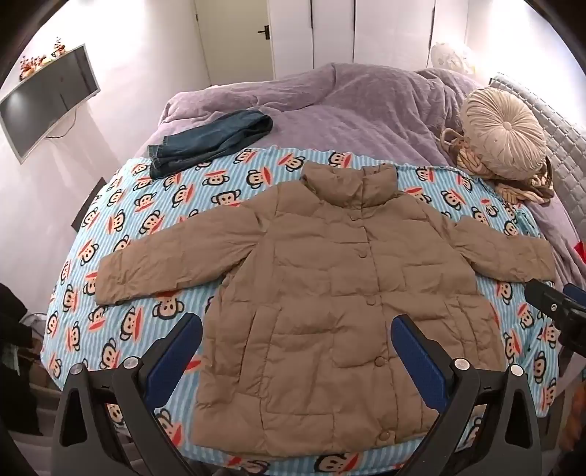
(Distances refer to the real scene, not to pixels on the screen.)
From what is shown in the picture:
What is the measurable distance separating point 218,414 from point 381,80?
1146 millimetres

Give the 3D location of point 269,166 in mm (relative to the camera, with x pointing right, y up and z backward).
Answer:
(-71, 234, -606)

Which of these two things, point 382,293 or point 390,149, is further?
point 390,149

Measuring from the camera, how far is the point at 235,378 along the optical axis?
30.2 cm

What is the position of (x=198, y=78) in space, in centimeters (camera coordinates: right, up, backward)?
(-118.6, 211.7, -201.1)

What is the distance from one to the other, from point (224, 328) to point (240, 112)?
804 mm

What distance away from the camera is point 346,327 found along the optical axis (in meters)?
0.33

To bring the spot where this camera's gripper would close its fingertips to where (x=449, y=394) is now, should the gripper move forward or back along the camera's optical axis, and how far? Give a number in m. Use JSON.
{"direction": "back", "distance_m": 0.077}

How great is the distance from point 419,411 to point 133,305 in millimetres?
575

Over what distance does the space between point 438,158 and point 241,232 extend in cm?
68.2

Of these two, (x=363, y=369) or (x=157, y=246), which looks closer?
(x=363, y=369)

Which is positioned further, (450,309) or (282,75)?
(282,75)

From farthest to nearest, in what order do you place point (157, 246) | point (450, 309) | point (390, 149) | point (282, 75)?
point (282, 75) → point (390, 149) → point (157, 246) → point (450, 309)

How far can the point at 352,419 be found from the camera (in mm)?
244

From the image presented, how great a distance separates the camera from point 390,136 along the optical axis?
724 millimetres

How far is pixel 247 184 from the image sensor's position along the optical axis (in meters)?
0.57

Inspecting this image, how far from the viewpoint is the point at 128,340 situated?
1.132 ft

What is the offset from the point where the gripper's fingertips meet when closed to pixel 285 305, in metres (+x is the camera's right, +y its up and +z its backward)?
(-0.015, -0.058, -0.237)

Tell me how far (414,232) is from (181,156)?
707mm

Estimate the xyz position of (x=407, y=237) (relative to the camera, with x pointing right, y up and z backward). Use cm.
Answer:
(24.6, 2.7, -44.8)

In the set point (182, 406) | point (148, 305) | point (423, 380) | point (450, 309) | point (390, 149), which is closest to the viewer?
point (423, 380)

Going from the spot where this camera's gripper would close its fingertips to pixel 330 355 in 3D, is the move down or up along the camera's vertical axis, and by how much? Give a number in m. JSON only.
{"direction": "down", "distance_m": 0.125}

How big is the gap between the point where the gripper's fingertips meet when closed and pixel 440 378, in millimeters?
90

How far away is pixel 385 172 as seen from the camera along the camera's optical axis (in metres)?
0.51

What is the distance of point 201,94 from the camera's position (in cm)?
81.9

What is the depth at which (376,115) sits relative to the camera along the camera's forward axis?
30.27 inches

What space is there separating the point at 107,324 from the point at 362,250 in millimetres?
590
